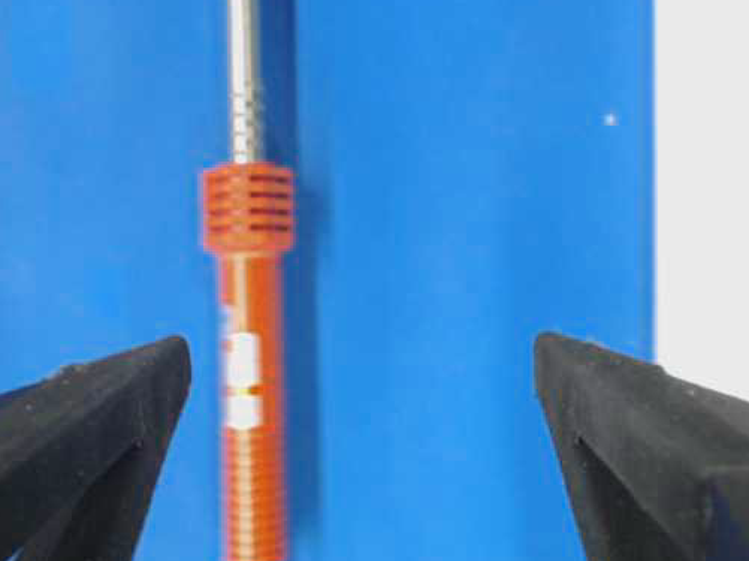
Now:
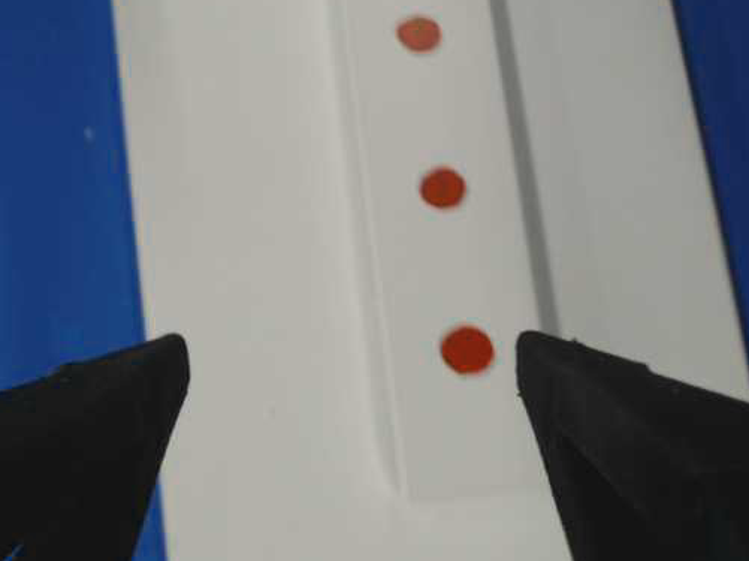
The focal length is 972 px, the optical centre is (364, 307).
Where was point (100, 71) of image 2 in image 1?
[630, 41]
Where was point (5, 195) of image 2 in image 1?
[503, 196]
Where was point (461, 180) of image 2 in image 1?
out of view
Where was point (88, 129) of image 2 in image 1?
[609, 119]
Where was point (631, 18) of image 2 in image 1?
out of view
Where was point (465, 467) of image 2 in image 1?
out of view
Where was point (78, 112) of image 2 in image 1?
[598, 95]
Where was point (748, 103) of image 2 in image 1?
out of view
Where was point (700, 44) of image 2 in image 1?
out of view
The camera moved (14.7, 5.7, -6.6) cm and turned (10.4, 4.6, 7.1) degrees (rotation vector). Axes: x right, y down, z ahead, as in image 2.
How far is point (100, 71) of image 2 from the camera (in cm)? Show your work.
Match in image 1: (630, 41)
Lens distortion: small
Without the rotation = (630, 41) rotated by (-10.4, -4.6, -7.1) degrees = (518, 202)
Shift in x = 518 - 100 = 418 px
Pixels from centre = 518 - 364 = 154 px
Depth = (focal length · move right - pixels from centre · move ahead) / shift = (972 · 14.7 - 154 · (-6.6)) / 418 = (14288.4 - (-1016.4)) / 418 = 15304.8 / 418 = 36.6 cm
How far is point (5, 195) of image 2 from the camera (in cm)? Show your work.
Match in image 1: (503, 196)
Lens distortion: small
Without the rotation = (503, 196) rotated by (-10.4, -4.6, -7.1) degrees = (420, 362)
Shift in x = 420 - 5 = 415 px
Pixels from centre = 420 - 364 = 56 px
Depth = (focal length · move right - pixels from centre · move ahead) / shift = (972 · 14.7 - 56 · (-6.6)) / 415 = (14288.4 - (-369.6)) / 415 = 14658 / 415 = 35.3 cm
